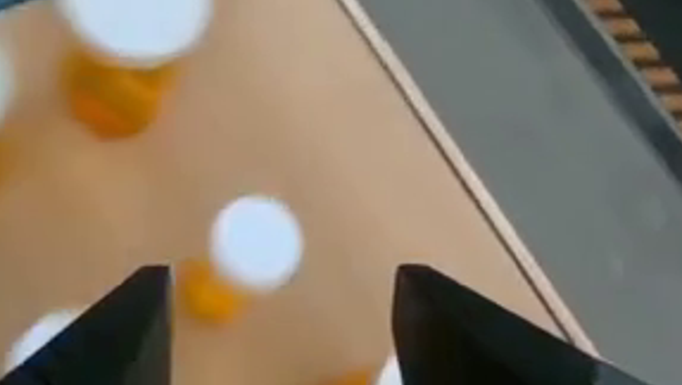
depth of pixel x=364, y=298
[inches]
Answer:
11.4 inches or so.
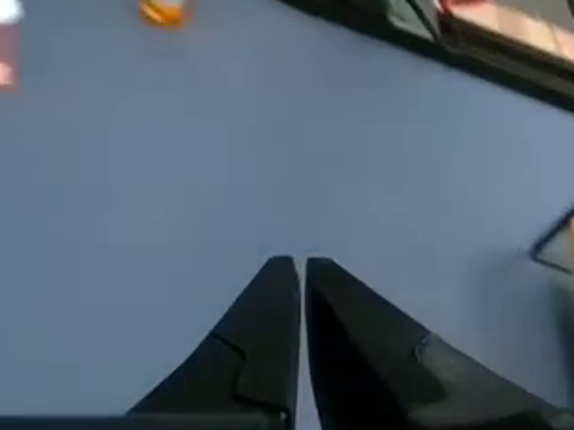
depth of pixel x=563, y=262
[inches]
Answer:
18.1 inches or so.
